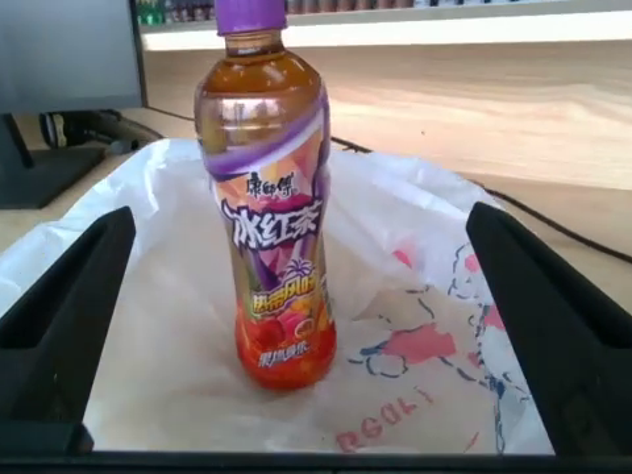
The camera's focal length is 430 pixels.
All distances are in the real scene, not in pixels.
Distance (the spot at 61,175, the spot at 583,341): 640 millimeters
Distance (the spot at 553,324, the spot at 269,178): 114 millimeters
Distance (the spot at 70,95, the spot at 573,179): 592 millimeters
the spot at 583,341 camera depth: 83 millimeters
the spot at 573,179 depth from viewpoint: 501 millimeters
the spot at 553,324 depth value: 92 millimeters
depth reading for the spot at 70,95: 494 millimeters
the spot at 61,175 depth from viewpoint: 566 millimeters
